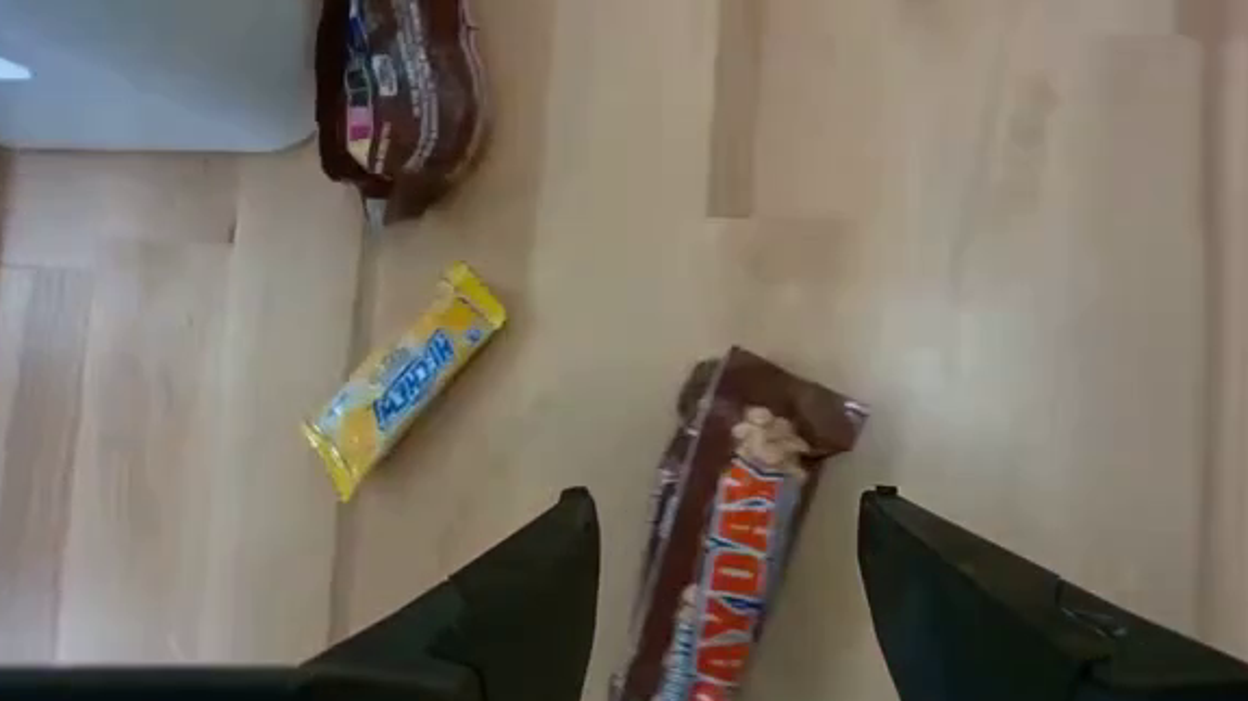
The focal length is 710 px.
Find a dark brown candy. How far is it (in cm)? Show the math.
Pixel: (402, 98)
Opposite edges: (315, 110), (480, 110)
Span in pixels = 480 - 315 = 165 px
True span ~ 3.9 cm
Depth = focal length * true span / span in pixels = 710 * 3.9 / 165 = 16.8 cm
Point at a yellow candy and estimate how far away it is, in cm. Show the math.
Pixel: (402, 380)
Opposite edges: (326, 463), (485, 285)
Span in pixels = sqrt((485 - 326)**2 + (463 - 285)**2) = 239 px
True span ~ 6.0 cm
Depth = focal length * true span / span in pixels = 710 * 6.0 / 239 = 17.8 cm
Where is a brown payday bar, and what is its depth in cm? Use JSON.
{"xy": [723, 569], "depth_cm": 14.8}
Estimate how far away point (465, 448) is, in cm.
18.0
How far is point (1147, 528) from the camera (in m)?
0.158
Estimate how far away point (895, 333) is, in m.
0.167
